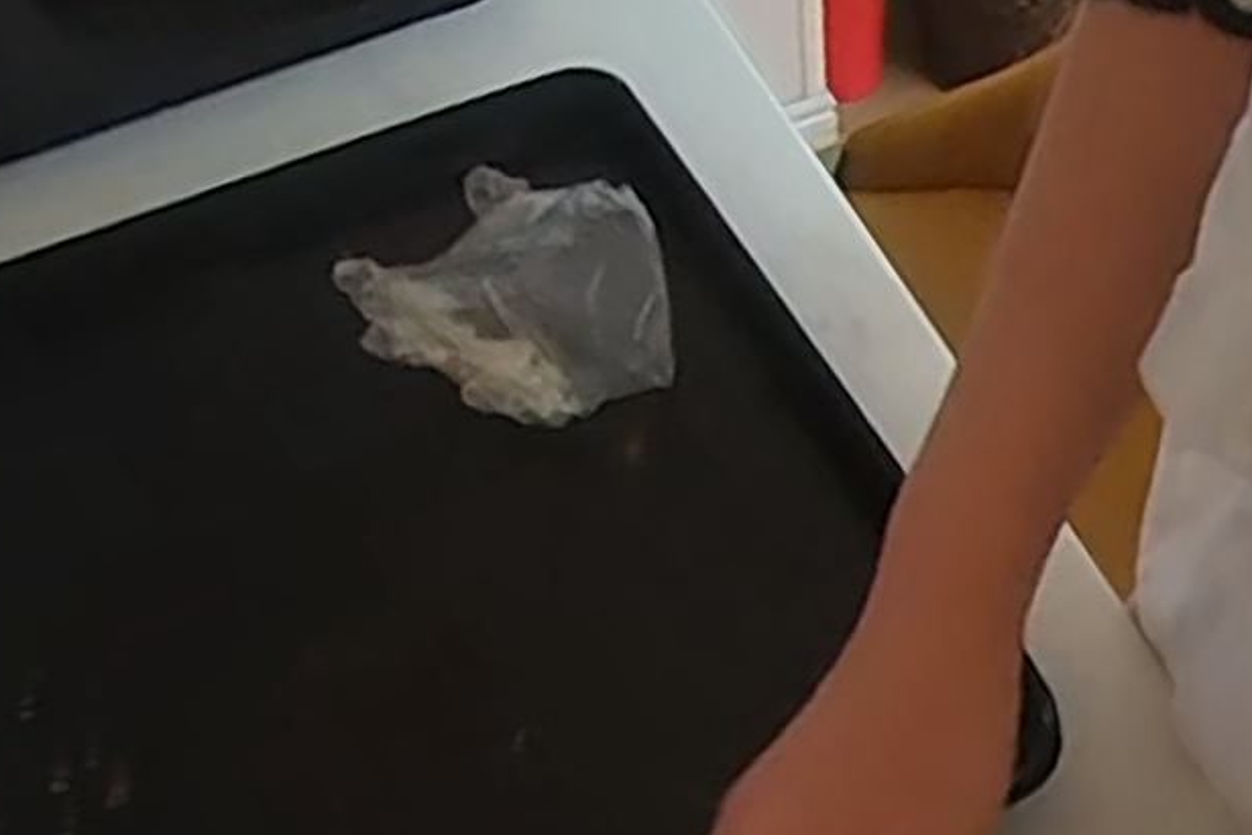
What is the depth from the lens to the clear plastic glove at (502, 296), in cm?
61.2
